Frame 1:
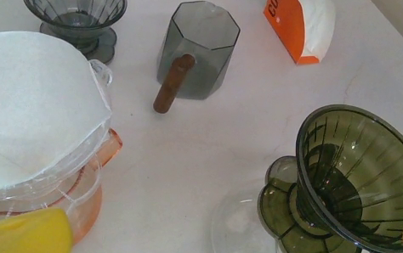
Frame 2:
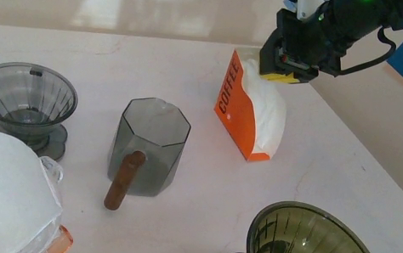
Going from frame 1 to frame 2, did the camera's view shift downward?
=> no
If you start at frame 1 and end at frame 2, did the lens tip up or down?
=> up
